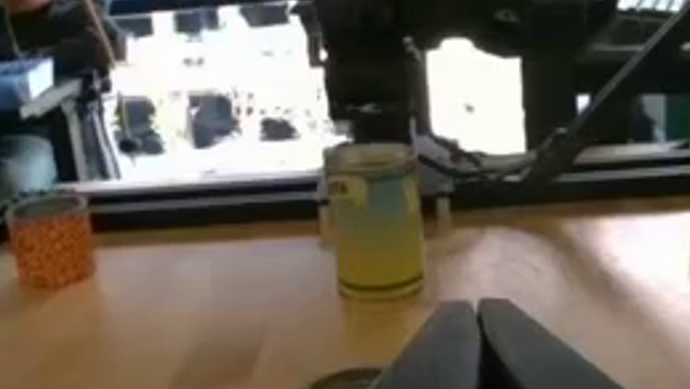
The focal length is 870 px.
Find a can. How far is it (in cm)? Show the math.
Pixel: (371, 169)
Edge pixels: (369, 145), (381, 296)
Apparent span = √((381 − 369)² + (296 − 145)²) = 151 px
Physical span ≈ 11.0 cm
Distance = focal length × physical span ÷ apparent span = 870 × 11.0 ÷ 151 = 63.4 cm
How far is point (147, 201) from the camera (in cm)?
84.9
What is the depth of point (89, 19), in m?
1.727
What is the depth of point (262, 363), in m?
0.545
